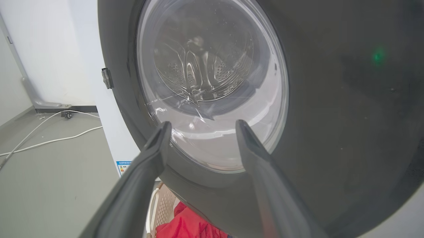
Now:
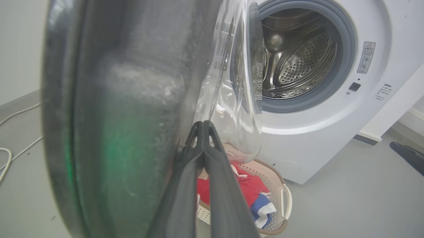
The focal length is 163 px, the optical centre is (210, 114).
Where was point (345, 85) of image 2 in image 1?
[271, 67]
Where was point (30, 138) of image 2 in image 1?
out of view
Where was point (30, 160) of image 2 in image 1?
out of view
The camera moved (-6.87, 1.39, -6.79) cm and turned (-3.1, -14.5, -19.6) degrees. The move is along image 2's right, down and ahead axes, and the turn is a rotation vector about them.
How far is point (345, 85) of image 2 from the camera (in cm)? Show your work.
Same point in image 1: (271, 67)
Lens distortion: small
Without the rotation = (271, 67) rotated by (3.1, 14.5, 19.6) degrees = (342, 84)
Shift in x = 342 − 345 = -3 px, too small to triangulate
Depth ≈ 45.4 cm
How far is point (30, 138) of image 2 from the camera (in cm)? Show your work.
Same point in image 1: out of view, so can't triangulate
Depth ≈ 63.5 cm
